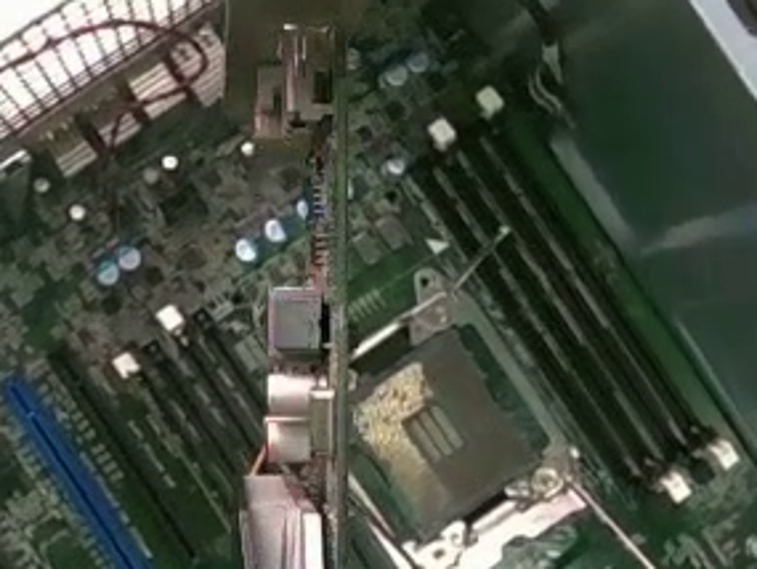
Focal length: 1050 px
Operator: More than 30 mm wide: is that true of the square processor socket at (434, 426)? Answer yes or no.
Robot: Yes
Operator: Estimate depth: the square processor socket at (434, 426). In mm, please. Roughly is fine.
Robot: It's about 376 mm away.
